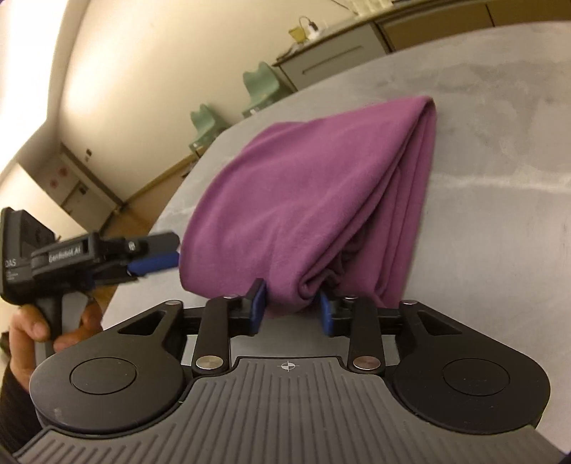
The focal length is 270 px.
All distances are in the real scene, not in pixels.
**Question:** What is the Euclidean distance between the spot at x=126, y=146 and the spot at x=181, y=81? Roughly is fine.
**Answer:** Straight line: 175 centimeters.

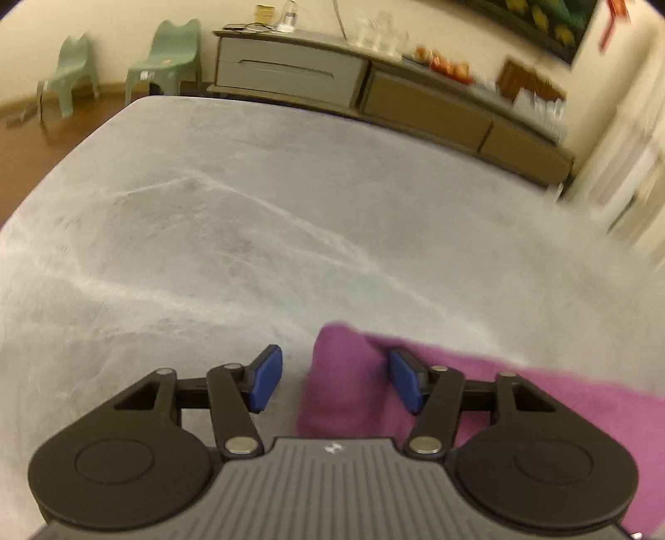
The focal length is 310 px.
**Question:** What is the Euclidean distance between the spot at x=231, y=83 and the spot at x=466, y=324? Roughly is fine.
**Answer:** Straight line: 144 centimeters.

